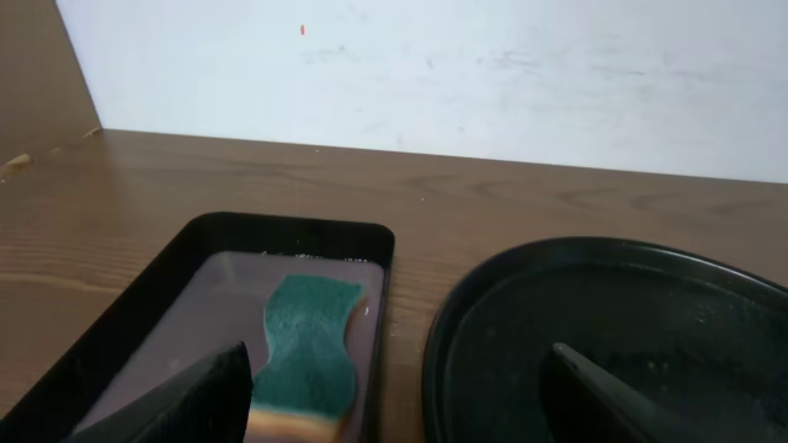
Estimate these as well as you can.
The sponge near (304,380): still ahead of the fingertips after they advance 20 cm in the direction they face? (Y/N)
N
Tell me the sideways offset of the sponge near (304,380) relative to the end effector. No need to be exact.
Looks like 5 cm left.
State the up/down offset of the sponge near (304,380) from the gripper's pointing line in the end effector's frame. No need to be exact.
You need 12 cm down.
